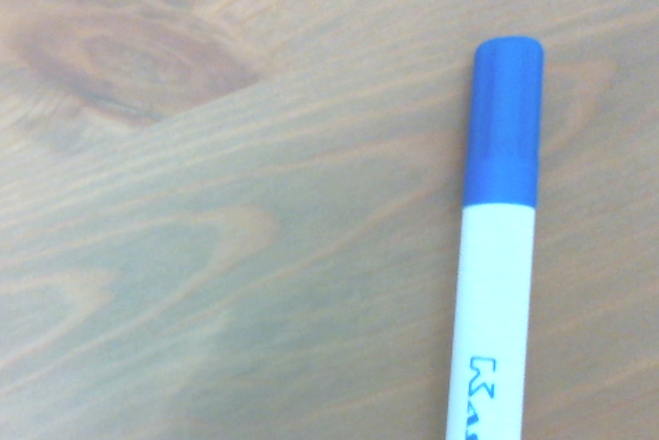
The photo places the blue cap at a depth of 0.18 metres.
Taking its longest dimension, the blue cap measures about 0.04 metres.
